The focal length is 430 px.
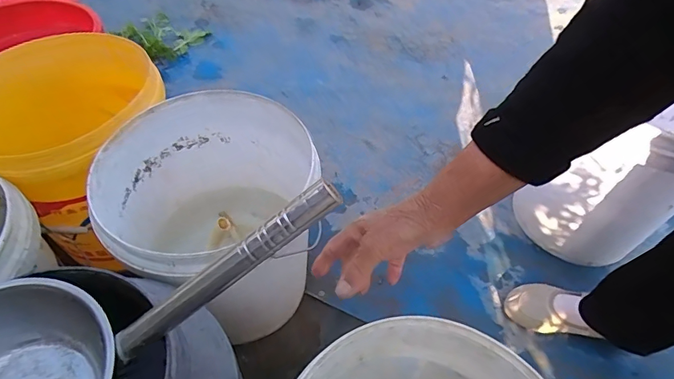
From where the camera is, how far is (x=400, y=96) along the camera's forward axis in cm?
130.0

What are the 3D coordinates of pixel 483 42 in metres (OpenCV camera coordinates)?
(0.492, -0.494, 1.436)

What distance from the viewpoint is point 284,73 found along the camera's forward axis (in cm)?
129.5

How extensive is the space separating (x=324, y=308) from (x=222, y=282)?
21.76 inches

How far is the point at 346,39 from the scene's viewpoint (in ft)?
4.771

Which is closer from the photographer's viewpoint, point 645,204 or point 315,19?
point 645,204

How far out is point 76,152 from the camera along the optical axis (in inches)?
23.84

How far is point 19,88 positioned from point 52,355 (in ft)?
1.741

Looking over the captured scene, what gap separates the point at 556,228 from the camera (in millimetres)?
870

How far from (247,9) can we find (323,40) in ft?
1.116

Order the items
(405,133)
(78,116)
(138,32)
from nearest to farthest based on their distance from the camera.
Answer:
1. (78,116)
2. (405,133)
3. (138,32)

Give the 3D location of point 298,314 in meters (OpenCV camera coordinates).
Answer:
(-0.076, 0.248, 0.845)

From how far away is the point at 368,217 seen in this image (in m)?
0.421

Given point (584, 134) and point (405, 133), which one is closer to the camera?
point (584, 134)

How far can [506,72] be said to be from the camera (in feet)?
4.339

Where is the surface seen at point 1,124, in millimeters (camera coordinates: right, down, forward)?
(-570, -111, 726)

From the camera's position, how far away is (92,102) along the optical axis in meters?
0.812

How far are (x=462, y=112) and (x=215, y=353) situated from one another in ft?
3.272

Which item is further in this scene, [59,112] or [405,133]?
[405,133]

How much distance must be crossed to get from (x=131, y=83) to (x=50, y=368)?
0.588m

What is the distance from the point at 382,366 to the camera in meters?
0.556

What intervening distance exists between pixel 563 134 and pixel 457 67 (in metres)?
1.121

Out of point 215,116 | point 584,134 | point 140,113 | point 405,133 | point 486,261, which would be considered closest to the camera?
point 584,134
